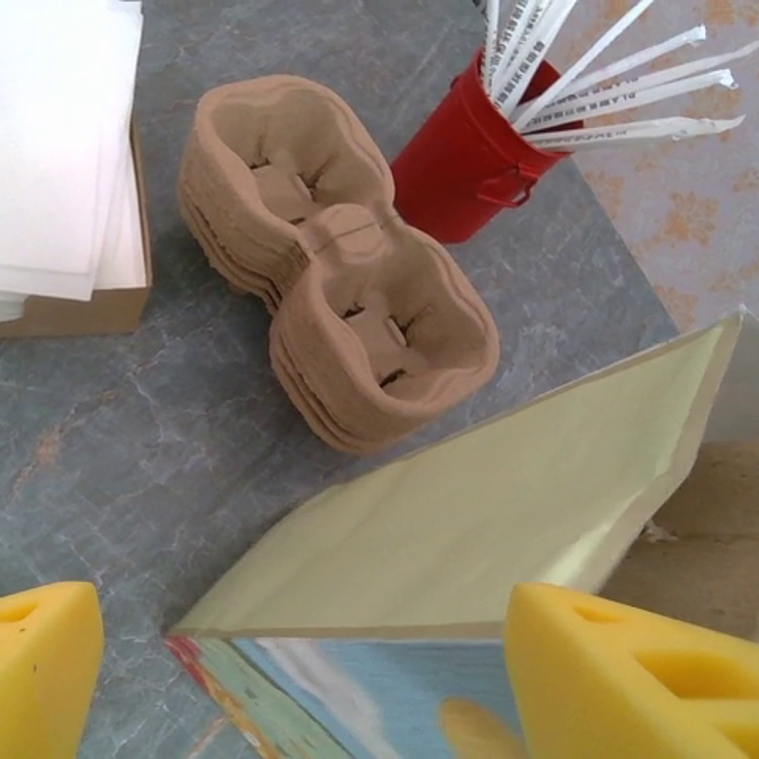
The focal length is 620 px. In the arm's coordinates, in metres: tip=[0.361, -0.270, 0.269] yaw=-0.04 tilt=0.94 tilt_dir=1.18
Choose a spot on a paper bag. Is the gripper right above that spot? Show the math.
Paper bag: pixel (350, 636)
Spot straight below the gripper: (90, 640)
Gap right in the picture ≈ 0.037 m
Gap up in the picture ≈ -0.003 m
Picture right, in the arm's axes = (cos(yaw), sin(yaw)) = (cos(-0.04), sin(-0.04)) = (0.999, -0.040)
Picture up, in the arm's axes = (-sin(yaw), cos(yaw)) = (0.040, 0.999)
Move = gap right × picture right + gap up × picture up = 0.037 × (0.999, -0.040) + (-0.003) × (0.040, 0.999) = (0.037, -0.004) m
New position = tip + move = (0.361, -0.270) + (0.037, -0.004) = (0.398, -0.274) m
Length of the move = √(0.037² + (-0.004)²) = 0.037 m
Lined up (within 0.02 m)? 0.037 ≥ 0.02, so no
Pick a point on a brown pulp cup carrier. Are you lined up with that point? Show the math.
Brown pulp cup carrier: pixel (385, 336)
Spot straight below the gripper: (90, 640)
Gap right in the picture ≈ 0.140 m
Gap up in the picture ≈ 0.166 m
Picture right, in the arm's axes = (cos(yaw), sin(yaw)) = (cos(-0.04), sin(-0.04)) = (0.999, -0.040)
Picture up, in the arm's axes = (-sin(yaw), cos(yaw)) = (0.040, 0.999)
Move = gap right × picture right + gap up × picture up = 0.140 × (0.999, -0.040) + 0.166 × (0.040, 0.999) = (0.147, 0.160) m
New position = tip + move = (0.361, -0.270) + (0.147, 0.160) = (0.508, -0.110) m
Length of the move = √(0.147² + 0.160²) = 0.217 m
Lined up (within 0.02 m)? 0.217 ≥ 0.02, so no
